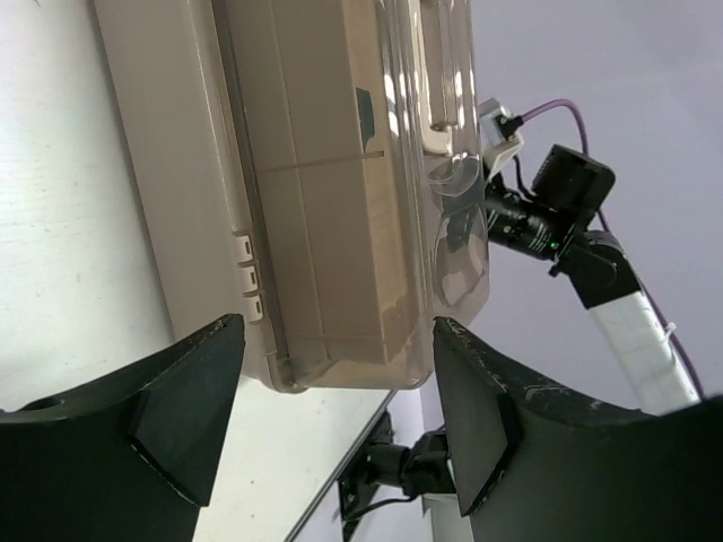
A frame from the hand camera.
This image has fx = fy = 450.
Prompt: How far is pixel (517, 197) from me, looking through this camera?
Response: 0.465 m, roughly.

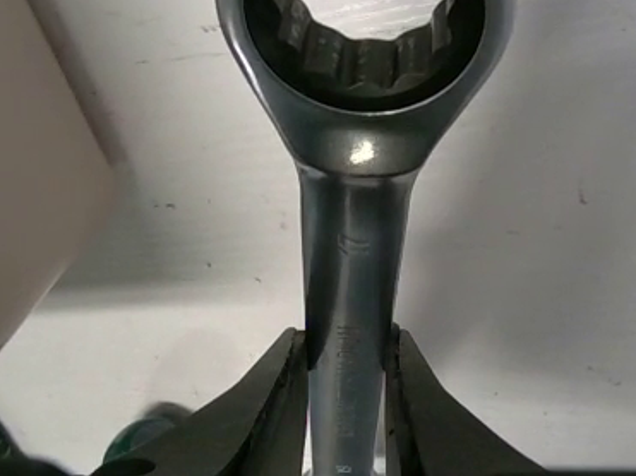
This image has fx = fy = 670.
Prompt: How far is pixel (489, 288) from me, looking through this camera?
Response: 0.188 m, roughly.

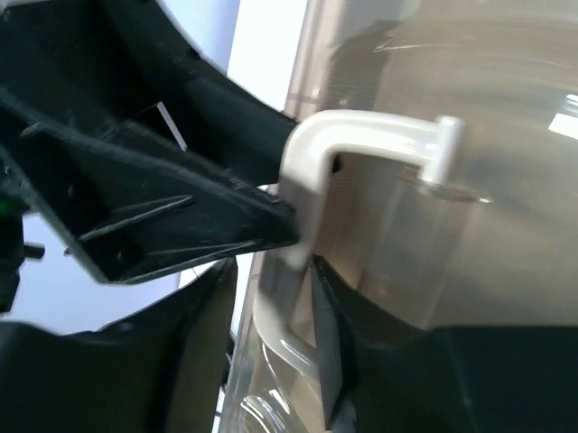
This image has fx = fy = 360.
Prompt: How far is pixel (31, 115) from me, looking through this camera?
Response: 0.101 m, roughly.

